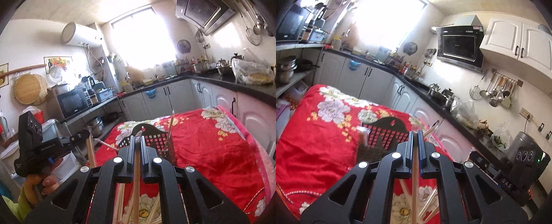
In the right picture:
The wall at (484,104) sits 99 centimetres from the camera.
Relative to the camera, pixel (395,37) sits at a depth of 183 centimetres.
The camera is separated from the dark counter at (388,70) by 156 centimetres.
